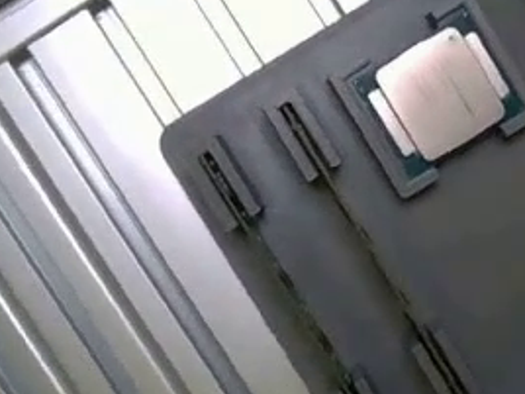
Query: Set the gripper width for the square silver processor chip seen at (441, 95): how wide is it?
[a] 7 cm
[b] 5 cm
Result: b
